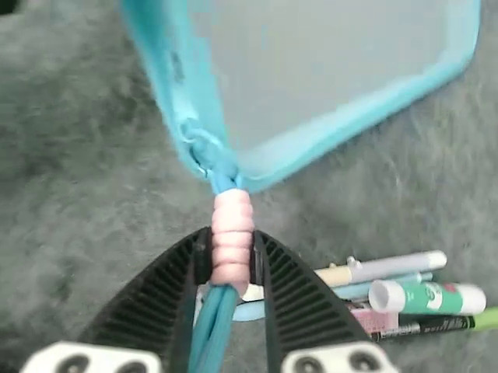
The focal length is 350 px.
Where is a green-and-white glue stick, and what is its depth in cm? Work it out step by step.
Position in the image: (429, 298)
Edges: (427, 313), (428, 282)
Apparent size = √((428 − 427)² + (313 − 282)²) = 31 px
Physical size ≈ 2.0 cm
Depth = focal length × physical size ÷ apparent size = 350 × 2.0 ÷ 31 = 22.6 cm
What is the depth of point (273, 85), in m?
0.226
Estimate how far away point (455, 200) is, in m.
0.251
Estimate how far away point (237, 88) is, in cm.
22.1
